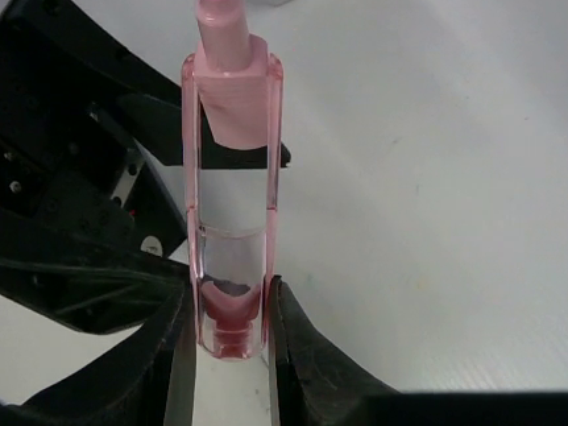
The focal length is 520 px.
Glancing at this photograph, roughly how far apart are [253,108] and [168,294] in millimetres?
96

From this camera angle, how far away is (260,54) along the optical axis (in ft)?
0.42

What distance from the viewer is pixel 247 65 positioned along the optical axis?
12.9cm

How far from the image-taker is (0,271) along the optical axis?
186 mm

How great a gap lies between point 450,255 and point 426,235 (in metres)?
0.02

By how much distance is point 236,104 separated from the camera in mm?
133

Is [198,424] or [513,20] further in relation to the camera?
[513,20]

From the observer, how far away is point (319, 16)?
1.326 feet

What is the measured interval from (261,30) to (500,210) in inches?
9.42

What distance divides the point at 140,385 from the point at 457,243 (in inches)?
11.59

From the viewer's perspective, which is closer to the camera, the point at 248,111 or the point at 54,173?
the point at 248,111

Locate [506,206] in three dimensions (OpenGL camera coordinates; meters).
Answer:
(0.135, 0.004, -0.324)

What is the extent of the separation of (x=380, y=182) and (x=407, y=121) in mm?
45

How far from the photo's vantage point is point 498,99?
32.9 cm

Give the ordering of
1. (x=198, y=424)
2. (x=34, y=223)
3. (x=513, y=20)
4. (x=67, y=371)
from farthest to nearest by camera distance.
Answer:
(x=67, y=371), (x=513, y=20), (x=34, y=223), (x=198, y=424)

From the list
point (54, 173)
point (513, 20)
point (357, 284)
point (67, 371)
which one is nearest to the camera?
point (54, 173)

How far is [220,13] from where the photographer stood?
12.1 cm

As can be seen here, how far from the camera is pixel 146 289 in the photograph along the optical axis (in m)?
0.20

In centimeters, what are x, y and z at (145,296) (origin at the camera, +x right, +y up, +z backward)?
(-5.6, -3.4, -20.8)

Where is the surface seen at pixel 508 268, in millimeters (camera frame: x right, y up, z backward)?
(135, -34, -322)

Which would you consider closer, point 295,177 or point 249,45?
point 249,45

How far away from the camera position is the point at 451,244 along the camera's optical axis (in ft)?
1.12

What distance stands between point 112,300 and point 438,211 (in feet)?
0.72
